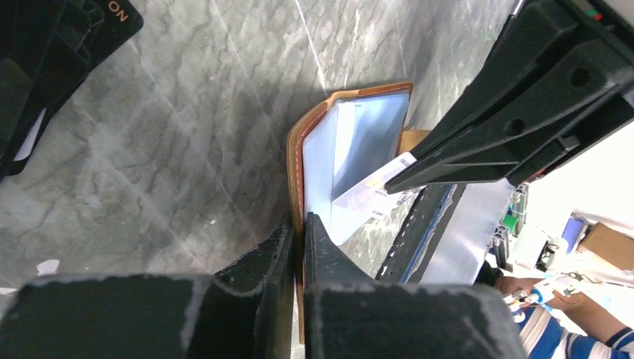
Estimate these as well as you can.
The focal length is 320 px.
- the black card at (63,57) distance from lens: 8.0 centimetres
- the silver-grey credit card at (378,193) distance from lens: 20.8 centimetres
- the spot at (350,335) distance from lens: 3.0 centimetres
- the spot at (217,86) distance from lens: 12.9 centimetres
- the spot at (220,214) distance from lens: 15.1 centimetres
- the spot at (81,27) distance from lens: 8.1 centimetres
